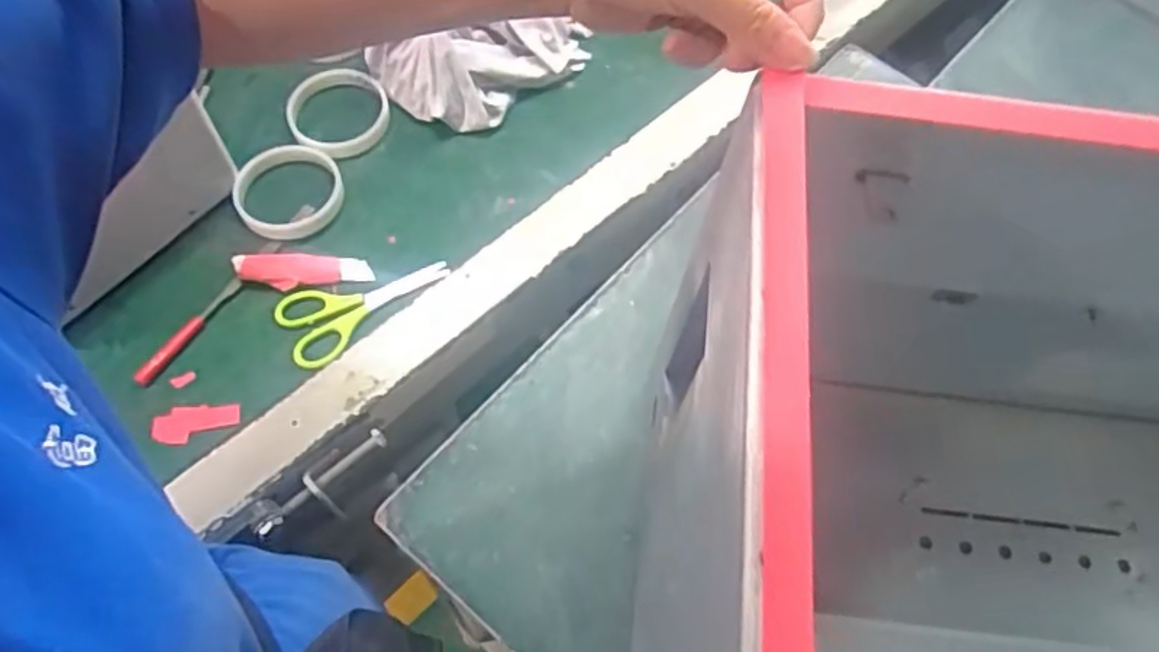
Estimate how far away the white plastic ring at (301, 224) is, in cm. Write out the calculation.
Edges: (231, 192), (344, 192)
True span across the view ≈ 9.0 cm
Span in the image = 344 - 231 = 113 px
Focal length ≈ 830 px
Distance from the camera = focal length × true span / span in the image = 830 × 9.0 / 113 = 66.1 cm
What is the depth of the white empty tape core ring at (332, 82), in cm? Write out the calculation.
Edges: (285, 113), (390, 113)
True span across the view ≈ 9.0 cm
Span in the image = 390 - 285 = 105 px
Distance from the camera = focal length × true span / span in the image = 830 × 9.0 / 105 = 71.1 cm
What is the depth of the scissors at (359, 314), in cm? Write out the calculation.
Edges: (295, 342), (449, 272)
True span across the view ≈ 12.9 cm
Span in the image = √((449 - 295)² + (342 - 272)²) = 169 px
Distance from the camera = focal length × true span / span in the image = 830 × 12.9 / 169 = 63.4 cm
